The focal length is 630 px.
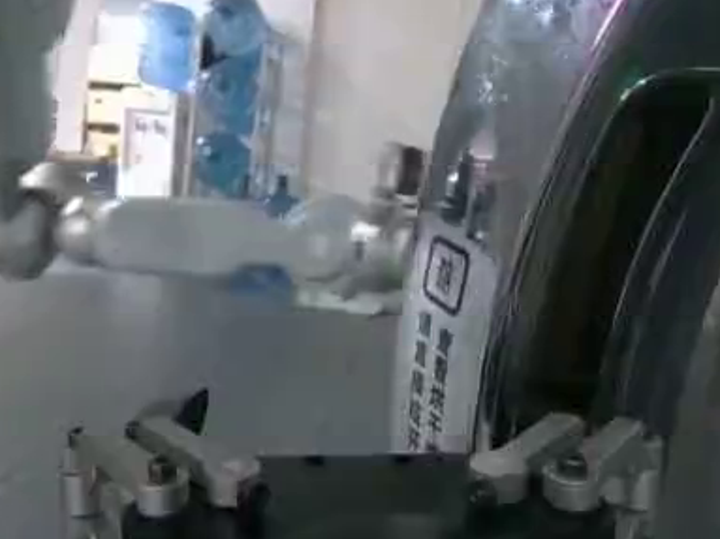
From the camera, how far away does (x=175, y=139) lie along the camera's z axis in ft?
5.607

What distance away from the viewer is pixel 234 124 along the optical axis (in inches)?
66.79

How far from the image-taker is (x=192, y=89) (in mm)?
1679

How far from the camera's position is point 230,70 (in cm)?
167.1

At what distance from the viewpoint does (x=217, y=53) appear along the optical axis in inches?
65.58

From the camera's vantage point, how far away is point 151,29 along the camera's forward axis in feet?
5.426
